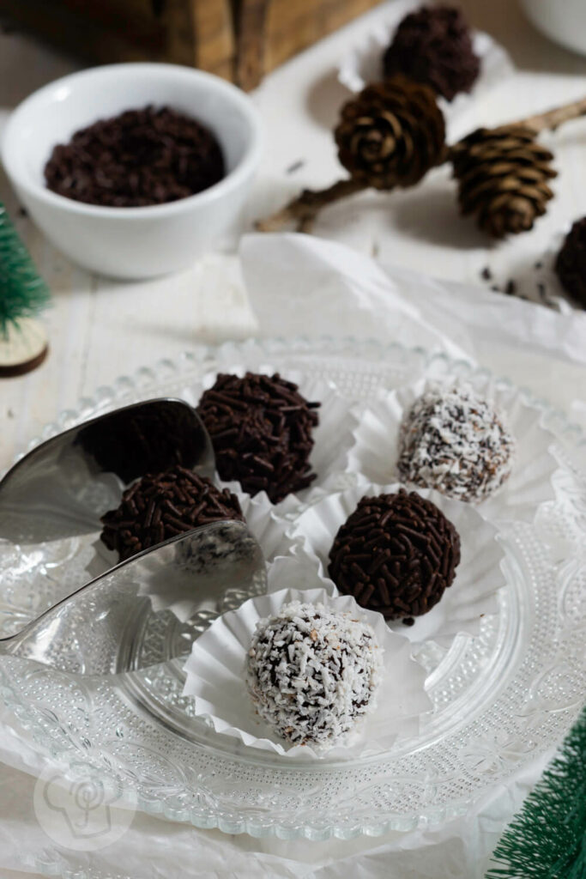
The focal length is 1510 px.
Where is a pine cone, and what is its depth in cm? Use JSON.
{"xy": [391, 134], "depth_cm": 50.6}
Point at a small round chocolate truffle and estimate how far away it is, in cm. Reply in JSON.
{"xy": [314, 673], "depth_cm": 33.5}
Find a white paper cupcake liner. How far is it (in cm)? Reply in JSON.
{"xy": [238, 706], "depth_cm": 35.0}
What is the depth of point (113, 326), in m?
0.50
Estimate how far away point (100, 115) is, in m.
0.53
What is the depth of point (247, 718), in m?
0.35
